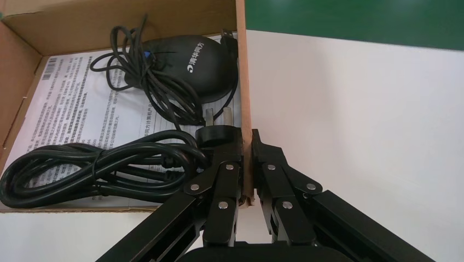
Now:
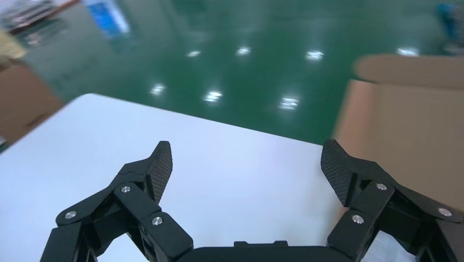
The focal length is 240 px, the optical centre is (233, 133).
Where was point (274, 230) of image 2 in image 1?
out of view
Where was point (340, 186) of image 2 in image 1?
on the gripper
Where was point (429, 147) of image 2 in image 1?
out of view
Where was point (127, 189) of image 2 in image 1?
on the gripper
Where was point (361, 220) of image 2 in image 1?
on the gripper
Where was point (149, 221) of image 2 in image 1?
on the gripper
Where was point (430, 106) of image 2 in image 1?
out of view
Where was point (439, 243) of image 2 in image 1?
on the gripper
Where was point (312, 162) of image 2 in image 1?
out of view
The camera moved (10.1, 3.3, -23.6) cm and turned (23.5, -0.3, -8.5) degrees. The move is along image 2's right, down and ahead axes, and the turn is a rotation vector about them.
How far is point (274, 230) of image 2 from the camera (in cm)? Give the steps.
Same point in image 1: out of view, so can't triangulate
Depth ≈ 34.9 cm
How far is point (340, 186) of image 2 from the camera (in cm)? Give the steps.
Same point in image 1: it moves with the camera, so can't triangulate
Depth ≈ 12.4 cm
